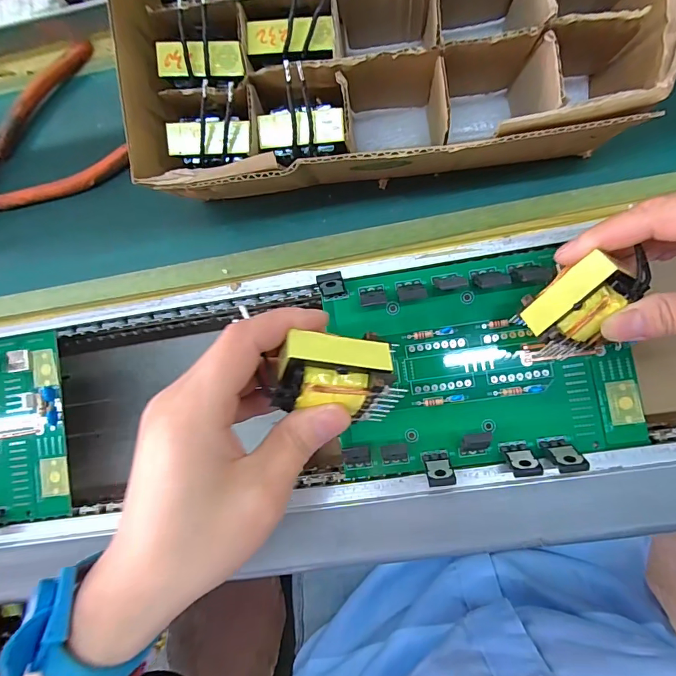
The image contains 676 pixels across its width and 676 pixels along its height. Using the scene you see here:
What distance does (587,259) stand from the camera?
0.20 m

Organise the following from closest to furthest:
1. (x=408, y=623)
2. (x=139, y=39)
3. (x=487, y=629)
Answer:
1. (x=139, y=39)
2. (x=487, y=629)
3. (x=408, y=623)

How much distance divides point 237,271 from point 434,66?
154 millimetres

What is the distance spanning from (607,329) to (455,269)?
0.303 feet

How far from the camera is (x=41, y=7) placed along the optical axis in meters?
0.34

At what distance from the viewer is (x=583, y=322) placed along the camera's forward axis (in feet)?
0.70

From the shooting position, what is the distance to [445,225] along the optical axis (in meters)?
0.25

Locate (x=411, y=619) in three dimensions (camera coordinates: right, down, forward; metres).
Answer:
(0.058, 0.221, 0.333)

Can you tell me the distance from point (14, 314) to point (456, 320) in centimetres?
29.5

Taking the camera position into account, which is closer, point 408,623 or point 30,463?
point 30,463

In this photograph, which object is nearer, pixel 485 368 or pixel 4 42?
pixel 485 368

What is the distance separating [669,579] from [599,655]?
63.3 centimetres

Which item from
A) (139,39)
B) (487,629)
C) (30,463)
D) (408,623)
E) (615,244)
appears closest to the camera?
(615,244)

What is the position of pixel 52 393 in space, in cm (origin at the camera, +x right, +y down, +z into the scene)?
(-19.2, 3.7, 28.5)

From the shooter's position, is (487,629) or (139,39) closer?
(139,39)

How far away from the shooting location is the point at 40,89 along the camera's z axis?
29.8cm

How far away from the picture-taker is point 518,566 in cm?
34.2

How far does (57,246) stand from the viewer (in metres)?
0.31

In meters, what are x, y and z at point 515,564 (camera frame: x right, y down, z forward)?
(0.143, 0.183, 0.343)

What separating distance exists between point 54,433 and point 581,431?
1.106 ft

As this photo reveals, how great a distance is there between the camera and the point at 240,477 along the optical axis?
0.528 feet

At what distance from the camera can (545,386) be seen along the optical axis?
25.4 centimetres
